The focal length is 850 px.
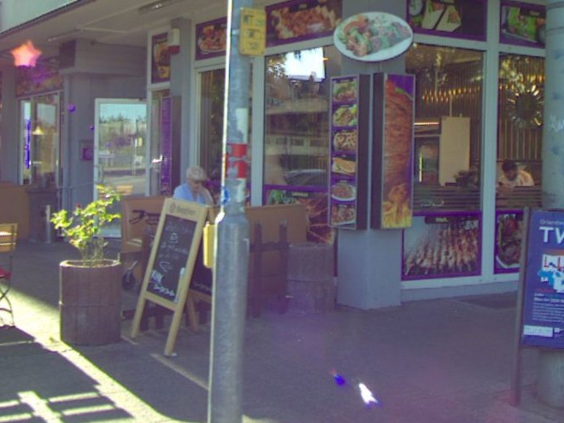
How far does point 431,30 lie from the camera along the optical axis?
28.5 feet

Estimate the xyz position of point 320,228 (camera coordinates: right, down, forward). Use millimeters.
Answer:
(360, 162, 8967)

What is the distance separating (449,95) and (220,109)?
5677 mm

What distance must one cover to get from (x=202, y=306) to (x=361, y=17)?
2.92m

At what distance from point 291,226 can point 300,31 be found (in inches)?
80.8

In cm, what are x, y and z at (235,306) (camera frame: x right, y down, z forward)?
(-46, 84, 793)

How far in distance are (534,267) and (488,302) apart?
306 cm

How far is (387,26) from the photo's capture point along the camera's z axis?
7.89 m

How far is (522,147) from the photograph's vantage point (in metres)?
56.0

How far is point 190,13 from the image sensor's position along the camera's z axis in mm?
10710

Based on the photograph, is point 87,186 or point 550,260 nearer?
point 550,260

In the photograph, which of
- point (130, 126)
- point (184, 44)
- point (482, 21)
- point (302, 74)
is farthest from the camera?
point (130, 126)

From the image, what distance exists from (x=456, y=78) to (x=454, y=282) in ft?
23.4

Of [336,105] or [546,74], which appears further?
[336,105]

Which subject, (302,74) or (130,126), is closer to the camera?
(302,74)

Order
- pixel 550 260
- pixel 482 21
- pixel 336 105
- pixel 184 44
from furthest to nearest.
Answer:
1. pixel 184 44
2. pixel 482 21
3. pixel 336 105
4. pixel 550 260

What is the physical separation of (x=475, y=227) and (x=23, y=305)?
4673mm

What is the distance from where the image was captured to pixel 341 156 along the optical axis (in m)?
8.32

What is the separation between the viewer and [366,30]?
7953 millimetres

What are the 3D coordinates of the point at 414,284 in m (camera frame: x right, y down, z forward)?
(1.26, 0.68, 8.71)

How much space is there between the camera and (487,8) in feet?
29.9

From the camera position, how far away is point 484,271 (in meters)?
9.30

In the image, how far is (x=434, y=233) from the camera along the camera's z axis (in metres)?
8.87
